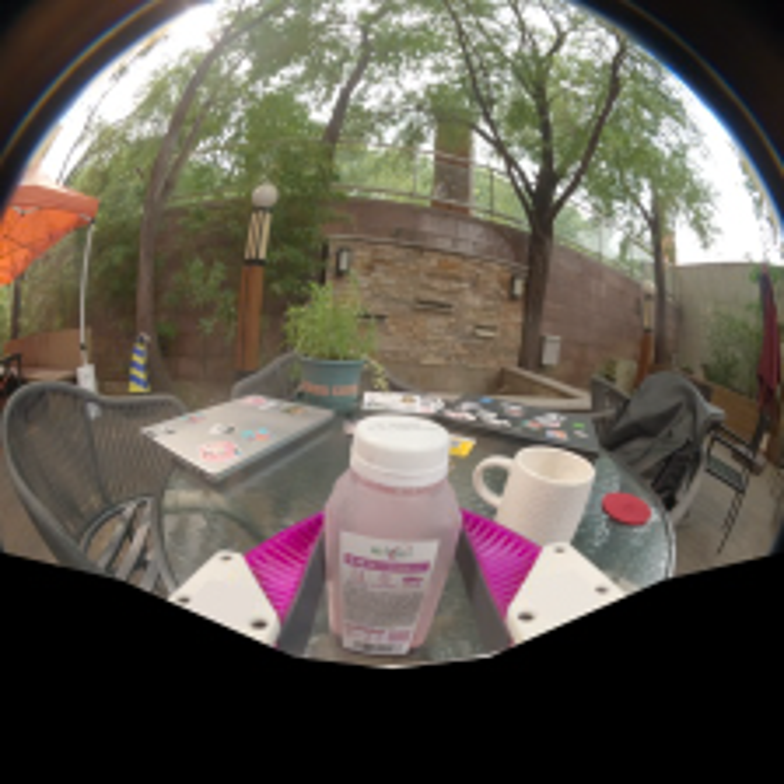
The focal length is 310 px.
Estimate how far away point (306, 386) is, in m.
0.658
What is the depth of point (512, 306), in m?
3.610
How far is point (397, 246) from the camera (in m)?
3.275
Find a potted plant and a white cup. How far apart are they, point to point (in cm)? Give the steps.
Potted plant: pixel (334, 344), depth ≈ 63.1 cm
White cup: pixel (544, 495), depth ≈ 25.0 cm
Gap in the image plane ≈ 33.0 cm
Depth gap = 63.1 − 25.0 = 38.1 cm
Total distance = √(gap in the image plane² + depth gap²) = √(33.0² + 38.1²) = 50.4 cm
